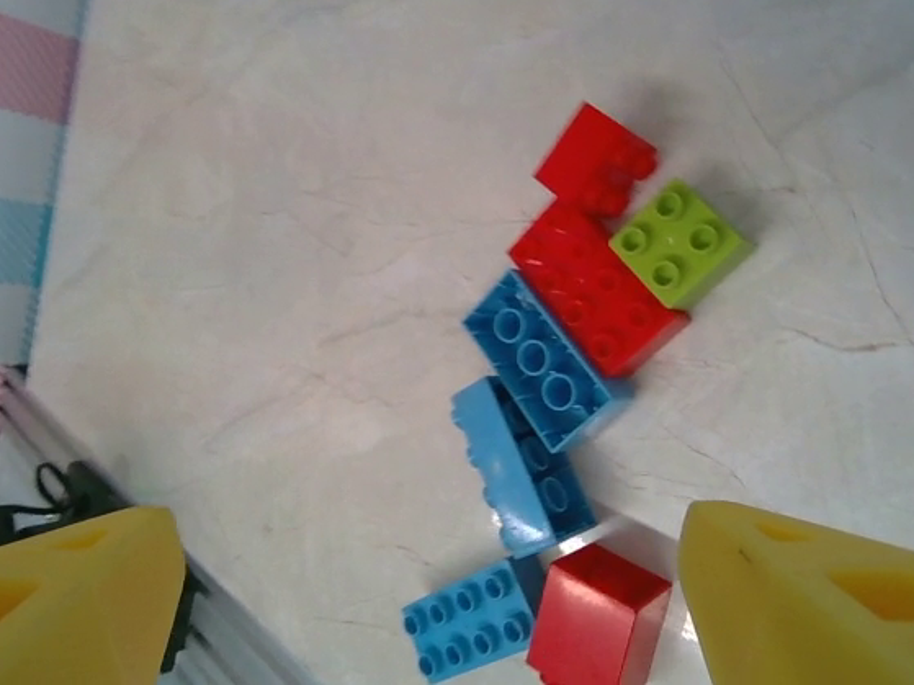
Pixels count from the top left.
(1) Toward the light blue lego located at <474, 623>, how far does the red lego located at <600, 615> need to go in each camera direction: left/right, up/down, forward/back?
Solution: left 36 millimeters, down 26 millimeters, forward 45 millimeters
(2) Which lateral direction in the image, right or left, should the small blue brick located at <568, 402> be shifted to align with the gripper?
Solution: left
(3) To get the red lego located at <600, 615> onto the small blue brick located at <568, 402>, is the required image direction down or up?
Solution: up
